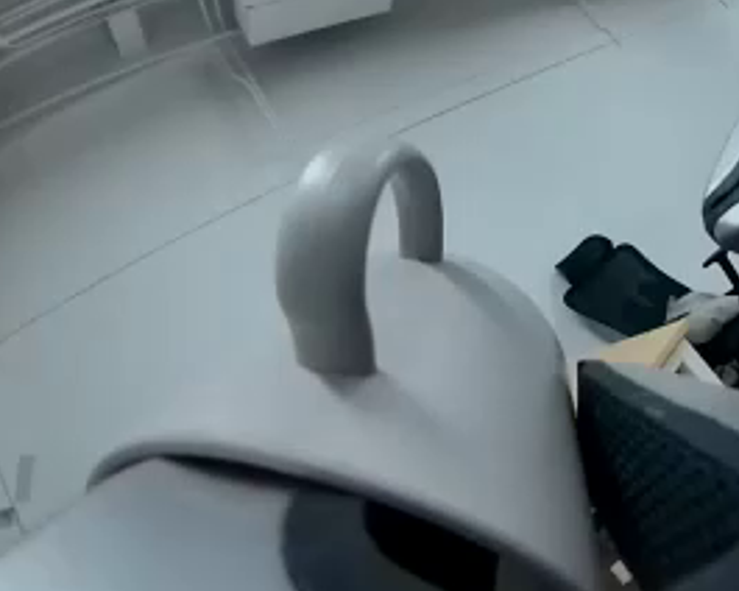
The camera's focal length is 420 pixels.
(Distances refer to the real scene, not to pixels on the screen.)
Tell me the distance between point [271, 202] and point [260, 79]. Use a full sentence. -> Point [271, 202] and point [260, 79] are 74.6 centimetres apart.
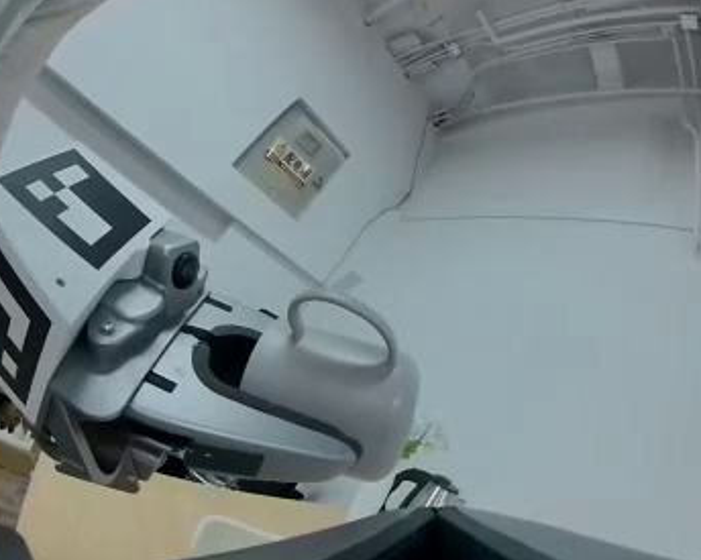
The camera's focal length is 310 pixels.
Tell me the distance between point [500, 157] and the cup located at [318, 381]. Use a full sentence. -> Point [500, 157] and the cup located at [318, 381] are 203.1 centimetres apart.
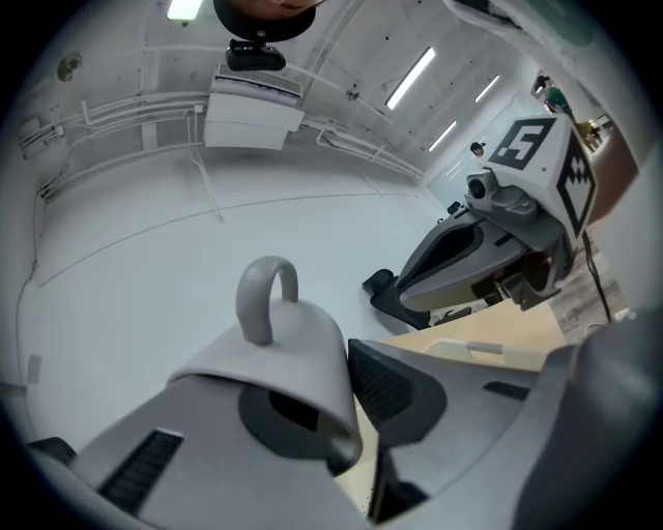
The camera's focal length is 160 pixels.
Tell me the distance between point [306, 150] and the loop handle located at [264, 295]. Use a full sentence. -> Point [306, 150] and the loop handle located at [264, 295] are 294.9 centimetres apart.
